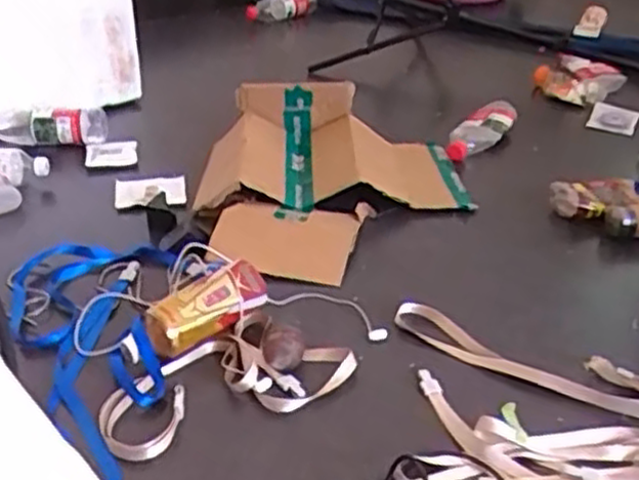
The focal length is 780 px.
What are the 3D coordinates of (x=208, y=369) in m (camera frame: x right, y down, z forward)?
(-0.127, 0.148, 0.889)

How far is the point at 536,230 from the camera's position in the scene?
1165mm

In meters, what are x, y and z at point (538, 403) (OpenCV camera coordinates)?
(0.237, 0.177, 0.839)

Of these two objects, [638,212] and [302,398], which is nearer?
[302,398]

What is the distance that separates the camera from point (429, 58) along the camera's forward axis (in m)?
1.84

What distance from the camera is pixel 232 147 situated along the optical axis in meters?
1.25

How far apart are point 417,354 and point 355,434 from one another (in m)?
0.18

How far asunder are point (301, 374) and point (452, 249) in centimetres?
33.3

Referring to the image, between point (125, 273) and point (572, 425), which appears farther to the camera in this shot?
point (125, 273)

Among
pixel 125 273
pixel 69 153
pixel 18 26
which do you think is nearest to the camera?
pixel 125 273

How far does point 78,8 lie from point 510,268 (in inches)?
35.54

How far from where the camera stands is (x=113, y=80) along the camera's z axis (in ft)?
4.87

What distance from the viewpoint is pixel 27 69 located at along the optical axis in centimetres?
150.7

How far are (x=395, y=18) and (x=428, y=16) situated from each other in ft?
0.32

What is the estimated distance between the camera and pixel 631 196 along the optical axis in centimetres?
114.5

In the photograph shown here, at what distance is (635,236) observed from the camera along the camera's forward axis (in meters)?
1.13

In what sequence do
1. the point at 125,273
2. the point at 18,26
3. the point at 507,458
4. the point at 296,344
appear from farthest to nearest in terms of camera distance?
the point at 18,26, the point at 125,273, the point at 296,344, the point at 507,458

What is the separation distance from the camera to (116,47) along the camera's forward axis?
56.85 inches

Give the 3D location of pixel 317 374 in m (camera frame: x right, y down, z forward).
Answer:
(-0.002, 0.156, 0.900)

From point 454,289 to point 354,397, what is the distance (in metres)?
0.24

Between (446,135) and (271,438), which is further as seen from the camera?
(446,135)

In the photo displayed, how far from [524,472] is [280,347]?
11.38 inches

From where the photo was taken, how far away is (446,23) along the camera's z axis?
1.68 m
